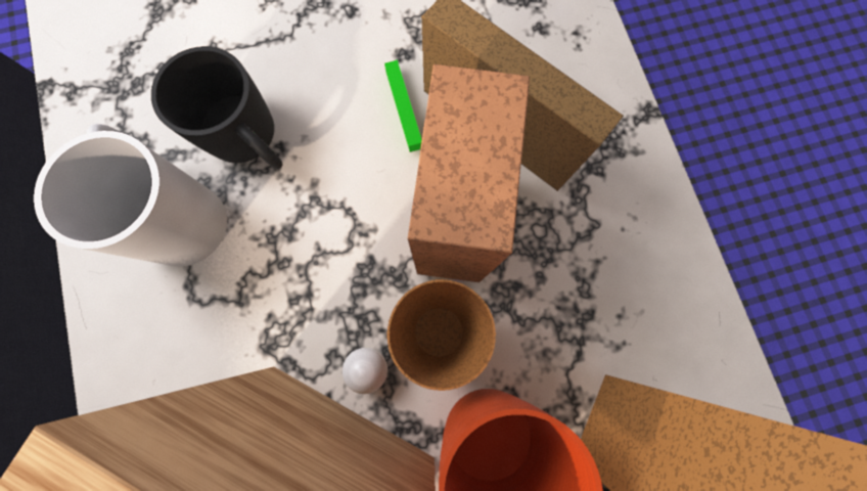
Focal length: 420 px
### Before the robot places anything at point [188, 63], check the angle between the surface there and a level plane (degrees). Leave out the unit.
89

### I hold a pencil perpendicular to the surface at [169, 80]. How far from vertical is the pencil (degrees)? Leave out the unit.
89

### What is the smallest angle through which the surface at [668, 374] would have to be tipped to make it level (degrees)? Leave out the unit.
0

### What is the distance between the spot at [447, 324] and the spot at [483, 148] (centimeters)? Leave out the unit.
18

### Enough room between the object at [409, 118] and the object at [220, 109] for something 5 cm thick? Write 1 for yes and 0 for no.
1

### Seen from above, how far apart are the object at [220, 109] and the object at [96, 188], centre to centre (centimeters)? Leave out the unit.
10

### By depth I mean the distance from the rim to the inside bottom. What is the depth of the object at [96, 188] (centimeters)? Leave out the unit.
9

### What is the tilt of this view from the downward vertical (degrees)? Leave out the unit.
11

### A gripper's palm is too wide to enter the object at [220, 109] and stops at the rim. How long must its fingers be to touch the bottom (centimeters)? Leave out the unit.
6

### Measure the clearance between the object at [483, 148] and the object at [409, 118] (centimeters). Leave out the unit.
2

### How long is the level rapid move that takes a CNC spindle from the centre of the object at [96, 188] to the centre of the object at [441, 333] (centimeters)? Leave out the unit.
25

